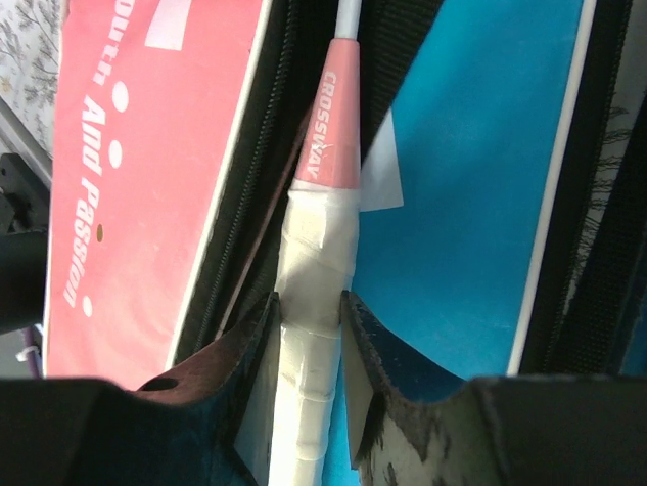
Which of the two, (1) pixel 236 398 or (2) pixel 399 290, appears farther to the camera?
(2) pixel 399 290

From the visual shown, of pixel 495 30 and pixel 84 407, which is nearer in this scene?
pixel 84 407

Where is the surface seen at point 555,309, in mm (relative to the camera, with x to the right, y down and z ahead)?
(70, 20, 134)

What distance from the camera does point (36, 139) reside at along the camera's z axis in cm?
31.8

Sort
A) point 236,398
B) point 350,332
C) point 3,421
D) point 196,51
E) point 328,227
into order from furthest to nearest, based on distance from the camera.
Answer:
1. point 196,51
2. point 328,227
3. point 350,332
4. point 236,398
5. point 3,421

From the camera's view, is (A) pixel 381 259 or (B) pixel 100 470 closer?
(B) pixel 100 470

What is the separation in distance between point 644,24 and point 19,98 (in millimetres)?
367

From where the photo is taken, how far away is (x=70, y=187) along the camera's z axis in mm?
214

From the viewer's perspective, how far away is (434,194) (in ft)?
0.47

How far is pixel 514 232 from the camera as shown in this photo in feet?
0.44

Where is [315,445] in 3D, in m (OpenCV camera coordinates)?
(-0.003, 0.073, 0.158)

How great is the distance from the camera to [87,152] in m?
0.20

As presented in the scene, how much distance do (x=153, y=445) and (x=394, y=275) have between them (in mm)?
118

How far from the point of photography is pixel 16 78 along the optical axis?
31.3 cm

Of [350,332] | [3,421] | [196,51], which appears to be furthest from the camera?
[196,51]

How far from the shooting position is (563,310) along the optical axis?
13.3cm

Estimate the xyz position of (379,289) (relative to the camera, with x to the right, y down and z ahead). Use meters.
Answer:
(0.020, 0.016, 0.157)

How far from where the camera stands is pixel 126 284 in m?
0.20

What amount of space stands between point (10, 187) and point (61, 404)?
36.6 cm

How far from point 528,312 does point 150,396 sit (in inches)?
4.50

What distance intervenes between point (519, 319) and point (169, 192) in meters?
0.14

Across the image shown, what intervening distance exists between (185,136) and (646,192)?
5.82 inches

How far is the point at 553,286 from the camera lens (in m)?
0.13
